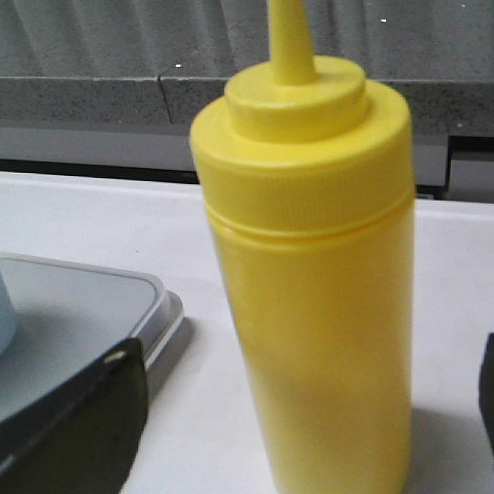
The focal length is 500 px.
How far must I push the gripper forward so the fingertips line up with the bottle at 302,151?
1.8 centimeters.
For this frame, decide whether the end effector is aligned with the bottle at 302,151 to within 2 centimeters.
No.
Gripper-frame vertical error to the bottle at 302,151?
Up 4.8 centimeters.
